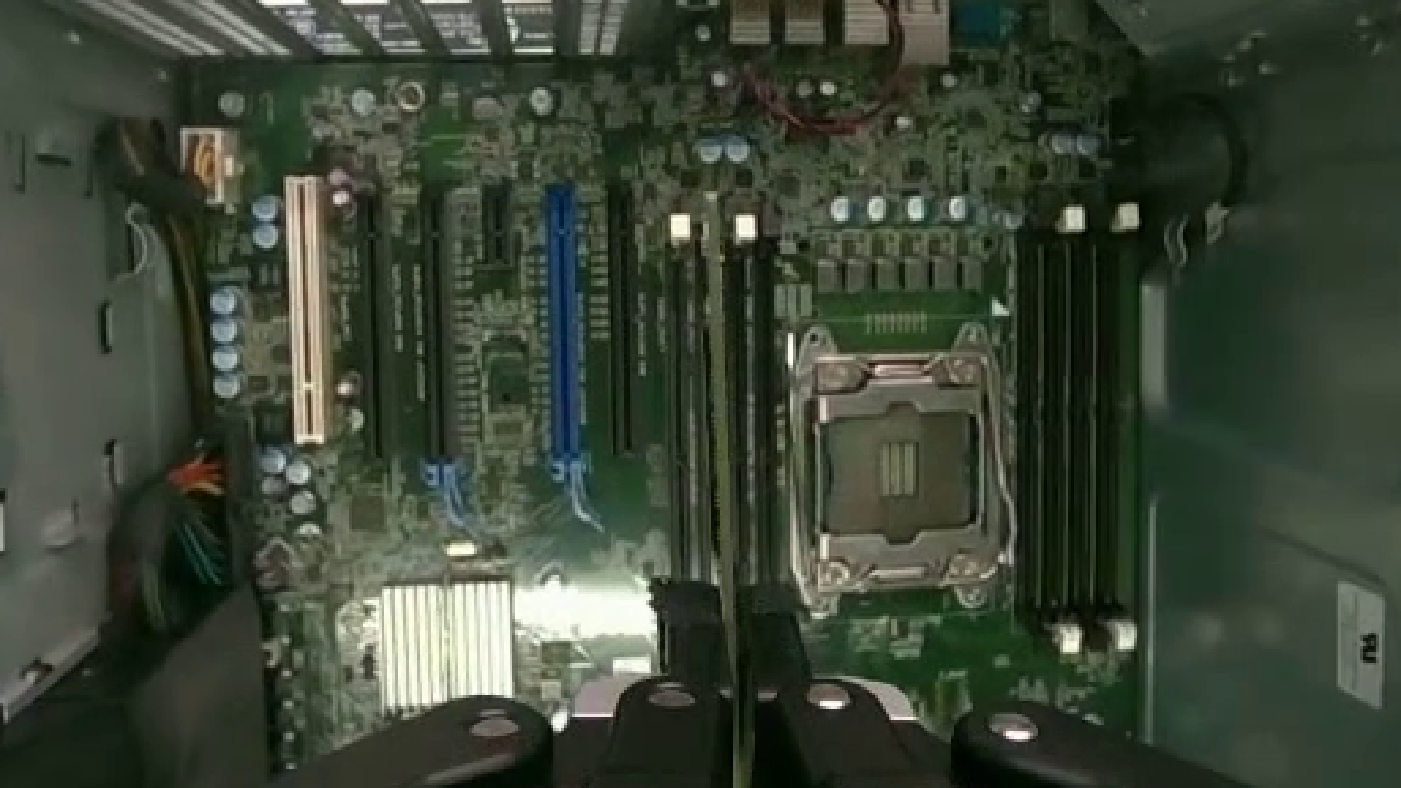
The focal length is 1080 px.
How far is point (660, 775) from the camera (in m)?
0.092
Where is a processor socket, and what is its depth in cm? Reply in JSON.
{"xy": [898, 473], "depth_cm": 37.9}
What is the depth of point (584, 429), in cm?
36.8
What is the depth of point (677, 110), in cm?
36.6
